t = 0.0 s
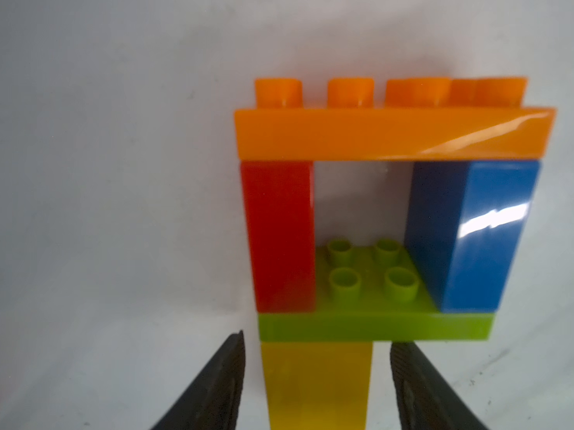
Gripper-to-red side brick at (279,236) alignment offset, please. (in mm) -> Left 9 mm, up 54 mm
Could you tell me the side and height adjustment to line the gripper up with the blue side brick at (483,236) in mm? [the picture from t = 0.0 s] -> Right 38 mm, up 54 mm
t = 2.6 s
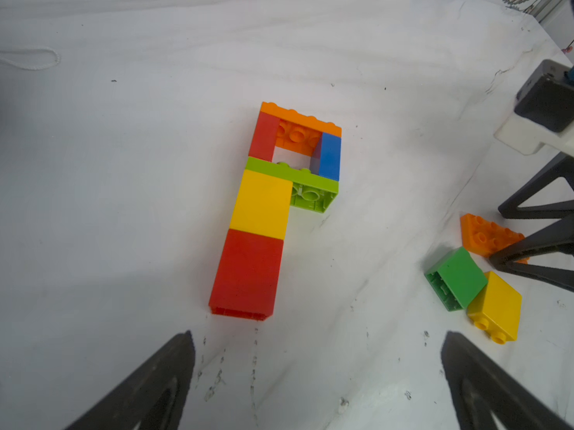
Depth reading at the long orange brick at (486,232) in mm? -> 235 mm
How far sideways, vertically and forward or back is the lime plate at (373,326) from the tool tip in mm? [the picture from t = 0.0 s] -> Right 14 mm, up 29 mm, back 15 mm
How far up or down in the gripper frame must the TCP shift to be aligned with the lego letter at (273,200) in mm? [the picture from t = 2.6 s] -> Up 17 mm
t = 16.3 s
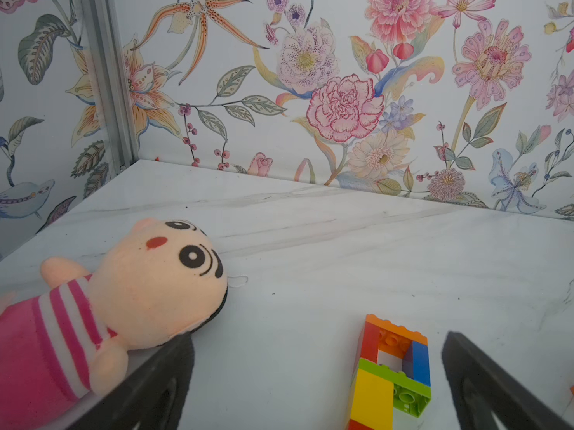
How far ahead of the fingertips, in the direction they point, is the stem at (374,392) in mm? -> 60 mm
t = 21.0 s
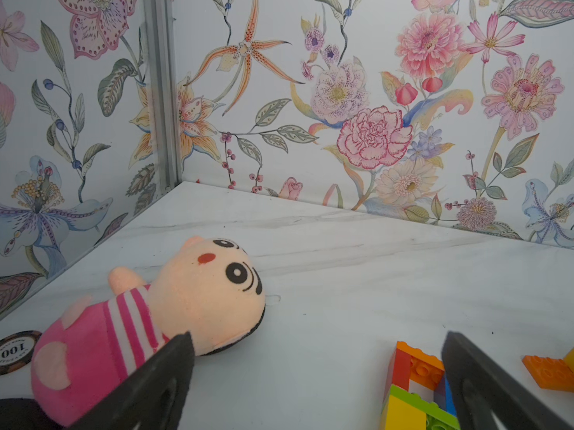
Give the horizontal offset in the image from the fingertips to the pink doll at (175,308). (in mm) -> Left 120 mm
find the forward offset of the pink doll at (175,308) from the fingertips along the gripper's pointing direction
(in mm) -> 94 mm
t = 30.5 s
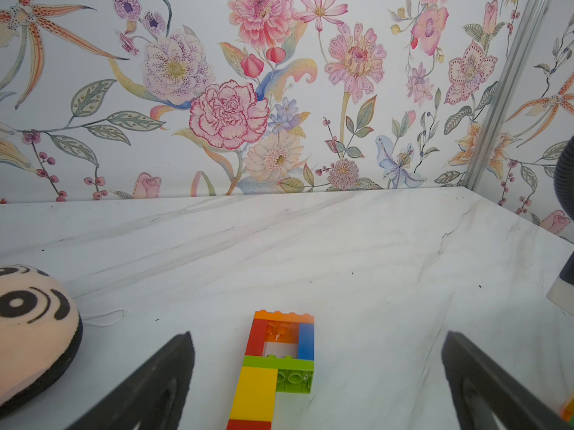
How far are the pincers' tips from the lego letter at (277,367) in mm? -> 160 mm
